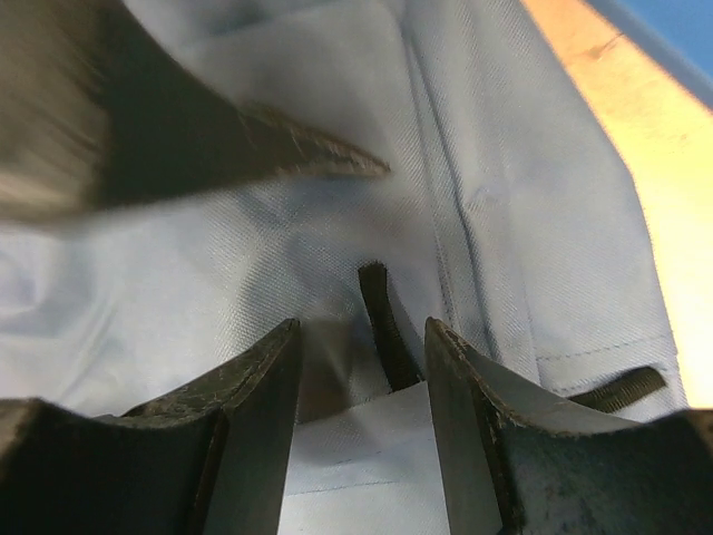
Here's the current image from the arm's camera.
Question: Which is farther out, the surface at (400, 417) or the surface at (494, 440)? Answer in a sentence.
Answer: In terms of distance to the camera, between the surface at (400, 417) and the surface at (494, 440) the larger belongs to the surface at (400, 417).

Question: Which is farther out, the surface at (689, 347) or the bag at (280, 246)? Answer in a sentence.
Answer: In terms of distance to the camera, between the surface at (689, 347) and the bag at (280, 246) the larger belongs to the surface at (689, 347).

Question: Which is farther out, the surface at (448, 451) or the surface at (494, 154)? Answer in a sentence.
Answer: In terms of distance to the camera, between the surface at (448, 451) and the surface at (494, 154) the larger belongs to the surface at (494, 154).

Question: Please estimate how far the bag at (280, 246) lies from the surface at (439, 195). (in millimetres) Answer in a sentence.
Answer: A straight line from the bag at (280, 246) to the surface at (439, 195) would be 60 millimeters long.

